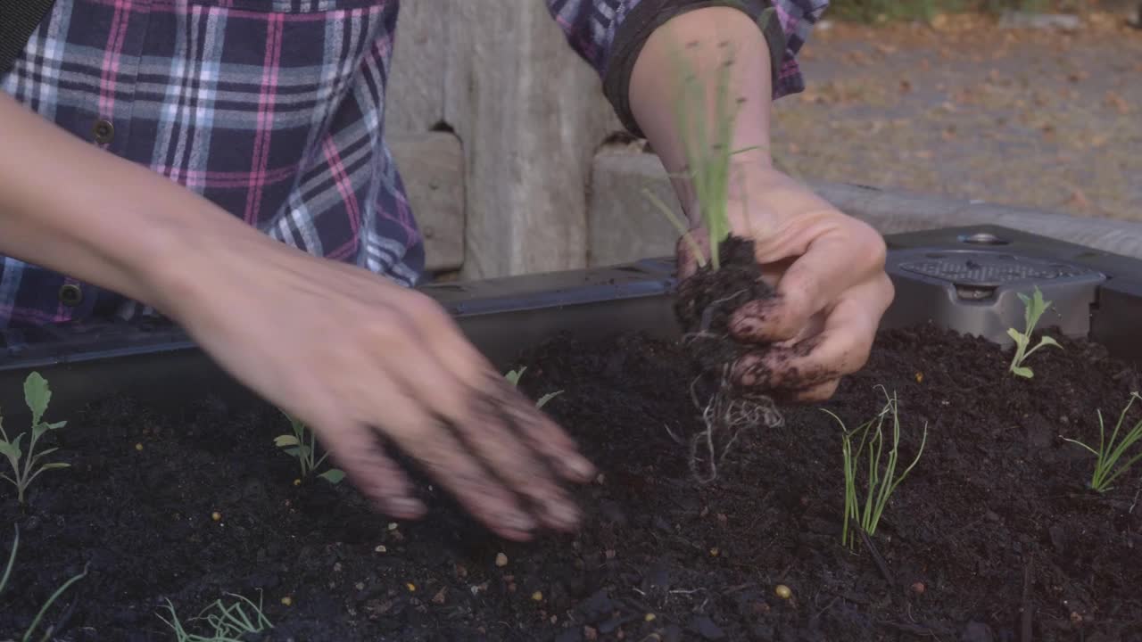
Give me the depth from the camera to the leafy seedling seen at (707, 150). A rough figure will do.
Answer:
73 cm.
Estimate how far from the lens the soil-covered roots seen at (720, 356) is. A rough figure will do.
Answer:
71 cm.
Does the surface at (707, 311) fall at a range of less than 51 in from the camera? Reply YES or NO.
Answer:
YES.
